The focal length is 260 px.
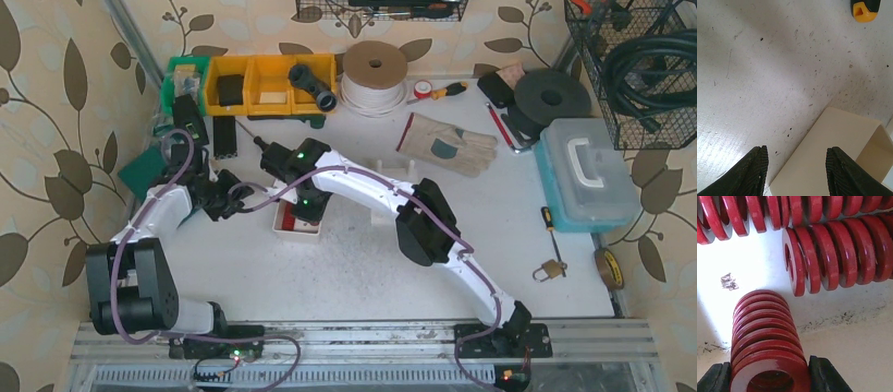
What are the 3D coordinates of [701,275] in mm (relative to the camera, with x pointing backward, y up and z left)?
(-118, 9, 45)

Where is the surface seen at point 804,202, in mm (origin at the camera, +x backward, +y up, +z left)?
(-96, 34, -3)

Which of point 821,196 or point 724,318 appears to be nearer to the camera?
point 821,196

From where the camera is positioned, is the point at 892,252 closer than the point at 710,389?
No

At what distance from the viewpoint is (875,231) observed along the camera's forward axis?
0.103 meters

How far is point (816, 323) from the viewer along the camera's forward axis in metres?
0.145

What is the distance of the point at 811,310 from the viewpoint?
0.140 metres

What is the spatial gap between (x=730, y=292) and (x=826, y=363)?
0.203 ft

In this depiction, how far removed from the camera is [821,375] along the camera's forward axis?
78 mm

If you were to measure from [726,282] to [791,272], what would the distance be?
0.034m

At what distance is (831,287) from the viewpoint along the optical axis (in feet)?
0.352

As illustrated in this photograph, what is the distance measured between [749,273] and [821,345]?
2.19 inches

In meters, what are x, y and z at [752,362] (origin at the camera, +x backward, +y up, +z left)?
(-0.084, -0.023, 0.014)

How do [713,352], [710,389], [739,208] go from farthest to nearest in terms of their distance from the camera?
[713,352] → [739,208] → [710,389]

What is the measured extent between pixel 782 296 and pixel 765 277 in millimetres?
14

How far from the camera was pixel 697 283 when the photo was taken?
0.119m

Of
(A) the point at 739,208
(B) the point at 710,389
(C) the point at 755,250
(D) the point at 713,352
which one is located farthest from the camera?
(D) the point at 713,352

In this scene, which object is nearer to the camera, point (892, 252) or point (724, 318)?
point (892, 252)

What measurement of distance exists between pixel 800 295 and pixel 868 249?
1.26 inches

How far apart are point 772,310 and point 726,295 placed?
27mm

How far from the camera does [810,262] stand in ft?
0.324

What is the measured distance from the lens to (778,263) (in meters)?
0.123

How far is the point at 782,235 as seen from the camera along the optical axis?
0.112 m
